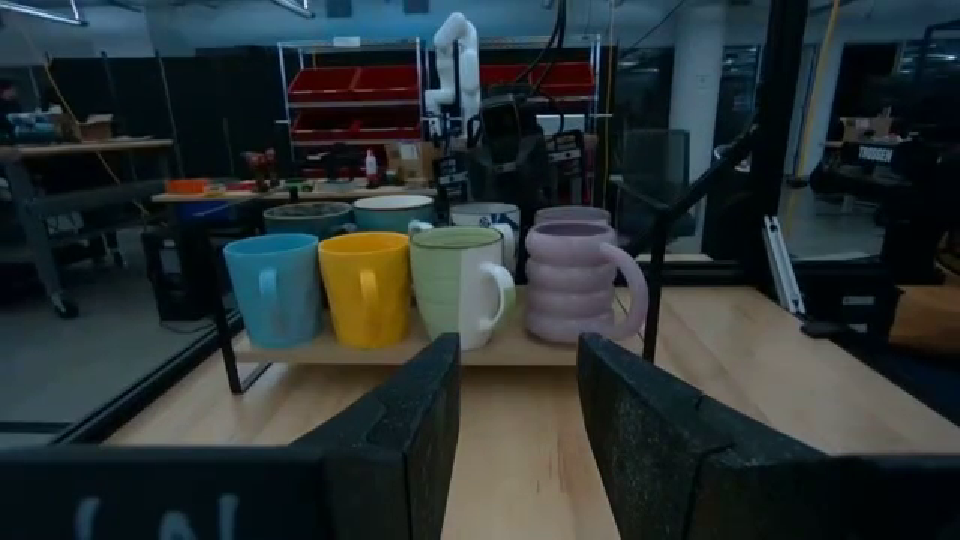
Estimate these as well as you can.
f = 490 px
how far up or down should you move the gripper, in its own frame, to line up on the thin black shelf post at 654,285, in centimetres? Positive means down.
9.8
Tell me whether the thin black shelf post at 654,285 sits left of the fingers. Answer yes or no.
no
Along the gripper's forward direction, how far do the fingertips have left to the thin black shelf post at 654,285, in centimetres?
30.0
